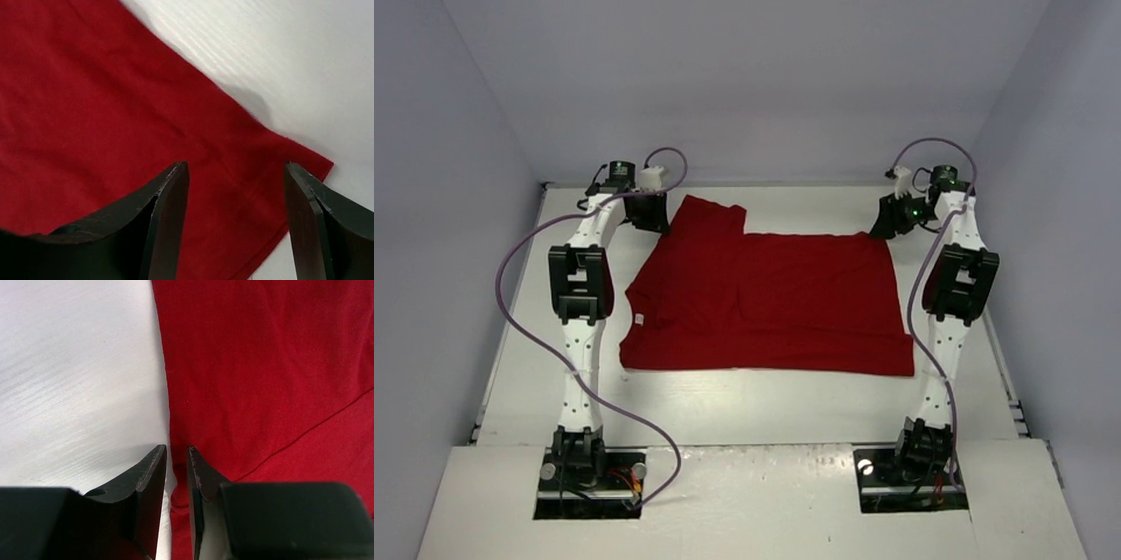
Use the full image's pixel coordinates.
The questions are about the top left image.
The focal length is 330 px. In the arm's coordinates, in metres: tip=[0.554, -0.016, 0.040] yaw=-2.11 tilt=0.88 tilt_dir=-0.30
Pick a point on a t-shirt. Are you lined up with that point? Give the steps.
T-shirt: at (70, 91)
Where the gripper would land if lowered vertically: (251, 160)
Offset right in the image ≈ -0.122 m
Offset up in the image ≈ 0.042 m
Image right, in the arm's axes = (cos(yaw), sin(yaw)) = (cos(-2.11), sin(-2.11)) = (-0.513, -0.858)
Image up, in the arm's axes = (-sin(yaw), cos(yaw)) = (0.858, -0.513)
Move = offset right × image right + offset up × image up = -0.122 × (-0.513, -0.858) + 0.042 × (0.858, -0.513) = (0.099, 0.083) m
Goal = tip + move = (0.554, -0.016) + (0.099, 0.083) = (0.653, 0.067) m
Distance to move = √(0.099² + 0.083²) = 0.129 m
Lined up (within 0.02 m)? 0.129 ≥ 0.02, so no
